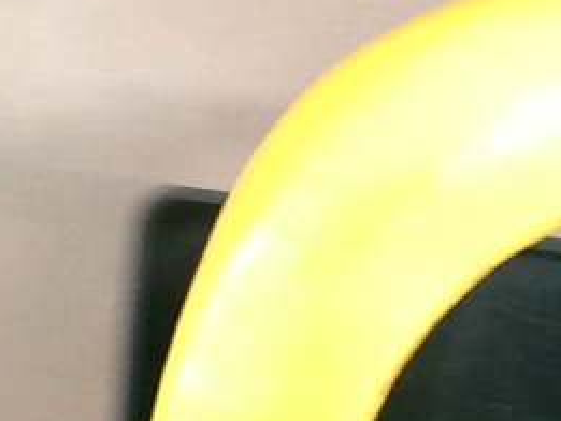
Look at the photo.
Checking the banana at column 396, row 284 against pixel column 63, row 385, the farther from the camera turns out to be pixel column 63, row 385.
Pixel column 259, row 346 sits 4.5 inches from the camera.
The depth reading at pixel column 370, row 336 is 4.5 inches.
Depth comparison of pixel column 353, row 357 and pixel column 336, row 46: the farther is pixel column 336, row 46.
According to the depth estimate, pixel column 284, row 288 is 4.5 inches from the camera.
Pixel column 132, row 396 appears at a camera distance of 14.2 inches.
